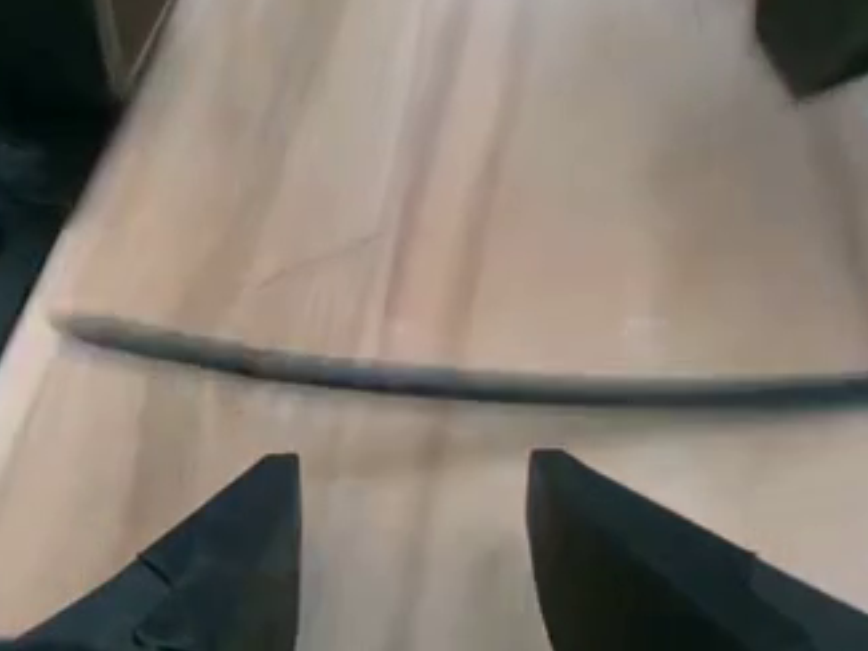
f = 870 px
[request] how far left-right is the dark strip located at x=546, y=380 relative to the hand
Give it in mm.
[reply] right: 22
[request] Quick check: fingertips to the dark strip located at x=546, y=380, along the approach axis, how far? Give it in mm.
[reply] 25
